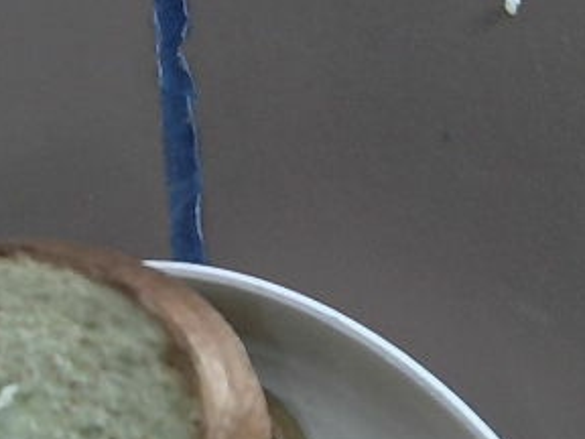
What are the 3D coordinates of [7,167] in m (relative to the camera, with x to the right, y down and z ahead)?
(-0.079, -0.014, 0.253)

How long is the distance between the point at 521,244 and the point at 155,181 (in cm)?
8.9

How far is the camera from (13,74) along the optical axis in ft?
0.832

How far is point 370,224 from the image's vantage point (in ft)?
0.709

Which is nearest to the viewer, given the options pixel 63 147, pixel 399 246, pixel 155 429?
pixel 155 429

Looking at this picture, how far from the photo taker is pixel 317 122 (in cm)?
22.2

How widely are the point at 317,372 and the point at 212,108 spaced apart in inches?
2.75

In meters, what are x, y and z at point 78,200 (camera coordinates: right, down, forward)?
(-0.057, -0.005, 0.244)

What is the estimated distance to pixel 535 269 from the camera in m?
0.204

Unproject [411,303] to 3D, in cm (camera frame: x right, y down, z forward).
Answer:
(2.6, 1.9, 21.2)

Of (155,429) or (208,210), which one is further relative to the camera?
(208,210)

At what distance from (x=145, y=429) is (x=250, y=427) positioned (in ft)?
0.061

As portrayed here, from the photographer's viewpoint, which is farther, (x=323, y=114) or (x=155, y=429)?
(x=323, y=114)

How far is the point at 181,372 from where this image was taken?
0.144 meters

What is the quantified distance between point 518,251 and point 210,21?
0.300 ft

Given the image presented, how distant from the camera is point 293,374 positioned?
0.211 m

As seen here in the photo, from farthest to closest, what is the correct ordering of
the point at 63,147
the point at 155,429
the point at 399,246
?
1. the point at 63,147
2. the point at 399,246
3. the point at 155,429

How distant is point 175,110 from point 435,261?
7.4cm

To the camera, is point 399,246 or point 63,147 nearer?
point 399,246

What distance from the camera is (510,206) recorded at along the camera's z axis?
0.206 meters

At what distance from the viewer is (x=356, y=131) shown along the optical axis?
0.716 feet

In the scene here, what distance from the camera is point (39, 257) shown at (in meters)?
0.150

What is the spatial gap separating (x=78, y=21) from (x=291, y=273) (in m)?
0.090
